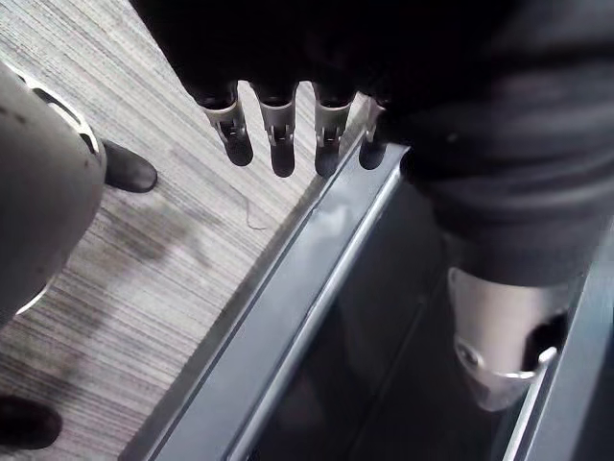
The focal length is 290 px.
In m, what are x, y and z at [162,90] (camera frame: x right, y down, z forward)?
(-0.296, -0.282, 0.564)

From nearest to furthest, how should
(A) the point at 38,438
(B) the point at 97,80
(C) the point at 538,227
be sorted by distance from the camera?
(C) the point at 538,227 → (A) the point at 38,438 → (B) the point at 97,80

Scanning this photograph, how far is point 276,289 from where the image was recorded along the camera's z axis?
0.513 m

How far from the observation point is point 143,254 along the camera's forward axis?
53.9cm

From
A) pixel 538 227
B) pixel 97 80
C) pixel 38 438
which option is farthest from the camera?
pixel 97 80

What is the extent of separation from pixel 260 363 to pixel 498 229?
0.498m

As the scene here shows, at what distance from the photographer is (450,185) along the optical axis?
6.6 centimetres

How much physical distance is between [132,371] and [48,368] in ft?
0.395

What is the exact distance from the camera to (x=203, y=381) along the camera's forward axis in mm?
453

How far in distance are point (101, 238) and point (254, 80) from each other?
557mm

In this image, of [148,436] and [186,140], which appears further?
[186,140]

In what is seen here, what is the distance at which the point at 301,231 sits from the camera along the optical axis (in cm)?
54.5

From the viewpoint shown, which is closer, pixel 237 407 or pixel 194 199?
pixel 237 407

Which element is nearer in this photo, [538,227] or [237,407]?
[538,227]

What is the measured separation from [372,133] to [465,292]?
0.274 ft

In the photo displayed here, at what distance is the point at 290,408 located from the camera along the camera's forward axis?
1.661 ft

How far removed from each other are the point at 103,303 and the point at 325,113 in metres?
0.557

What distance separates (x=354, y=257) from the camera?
57.8 cm

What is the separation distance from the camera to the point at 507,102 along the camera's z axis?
49mm

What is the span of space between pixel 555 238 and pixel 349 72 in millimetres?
58

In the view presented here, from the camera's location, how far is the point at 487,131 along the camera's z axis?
0.054m

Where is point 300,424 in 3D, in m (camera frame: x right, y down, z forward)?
(-0.028, 0.328, 0.512)

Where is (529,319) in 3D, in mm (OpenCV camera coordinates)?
(58, 22, 80)
